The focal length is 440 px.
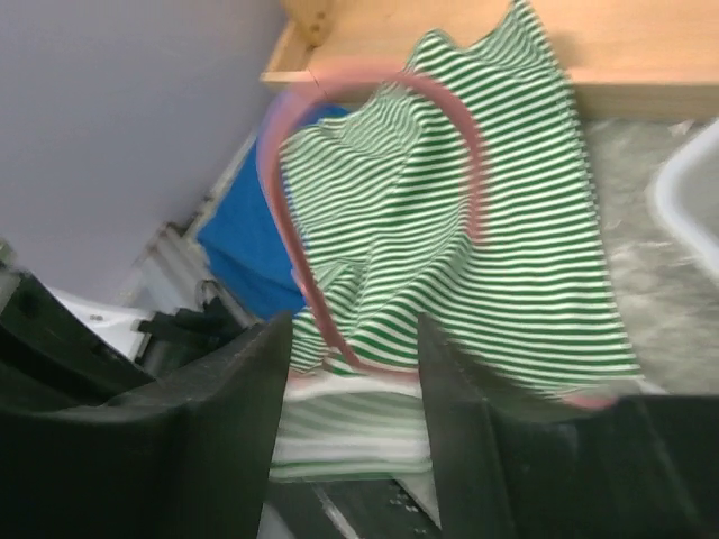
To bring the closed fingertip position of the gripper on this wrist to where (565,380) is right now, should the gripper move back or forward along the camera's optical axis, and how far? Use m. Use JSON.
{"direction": "forward", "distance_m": 0.214}

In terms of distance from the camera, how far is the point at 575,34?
0.465 metres

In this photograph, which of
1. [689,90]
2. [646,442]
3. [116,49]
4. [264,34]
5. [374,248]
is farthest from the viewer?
[264,34]

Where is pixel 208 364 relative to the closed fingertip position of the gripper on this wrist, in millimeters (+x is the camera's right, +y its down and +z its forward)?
(-30, 3, -52)

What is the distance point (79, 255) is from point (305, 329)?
0.433m

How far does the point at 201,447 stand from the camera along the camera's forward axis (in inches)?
2.80

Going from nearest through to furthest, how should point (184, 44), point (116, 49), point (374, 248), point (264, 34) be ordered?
point (374, 248) < point (116, 49) < point (184, 44) < point (264, 34)

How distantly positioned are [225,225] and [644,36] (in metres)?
0.528

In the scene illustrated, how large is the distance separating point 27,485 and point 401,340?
362 millimetres

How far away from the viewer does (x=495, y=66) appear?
42.1cm

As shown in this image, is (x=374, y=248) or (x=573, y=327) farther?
(x=374, y=248)

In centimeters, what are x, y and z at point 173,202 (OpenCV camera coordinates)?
(-31.4, -10.4, 70.9)

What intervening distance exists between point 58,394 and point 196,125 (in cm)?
59.6

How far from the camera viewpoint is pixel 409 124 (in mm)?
463

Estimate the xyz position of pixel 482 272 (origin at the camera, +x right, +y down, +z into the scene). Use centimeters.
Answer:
(10.8, 0.5, 41.7)

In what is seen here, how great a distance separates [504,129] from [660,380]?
258 millimetres

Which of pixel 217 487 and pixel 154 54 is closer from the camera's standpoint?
pixel 217 487

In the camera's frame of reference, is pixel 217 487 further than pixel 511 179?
No

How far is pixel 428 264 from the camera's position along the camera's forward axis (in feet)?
1.374

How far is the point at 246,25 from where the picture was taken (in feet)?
2.094

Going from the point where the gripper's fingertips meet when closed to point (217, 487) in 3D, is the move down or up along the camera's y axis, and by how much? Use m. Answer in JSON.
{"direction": "down", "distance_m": 0.021}

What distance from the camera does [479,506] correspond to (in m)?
0.068

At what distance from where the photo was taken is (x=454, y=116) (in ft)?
1.466

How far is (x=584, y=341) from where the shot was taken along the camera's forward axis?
36.9cm

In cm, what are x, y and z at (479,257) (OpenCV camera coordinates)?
(10.6, -0.9, 42.2)

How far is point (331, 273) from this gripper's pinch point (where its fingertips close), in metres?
0.322

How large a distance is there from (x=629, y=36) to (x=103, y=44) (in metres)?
0.597
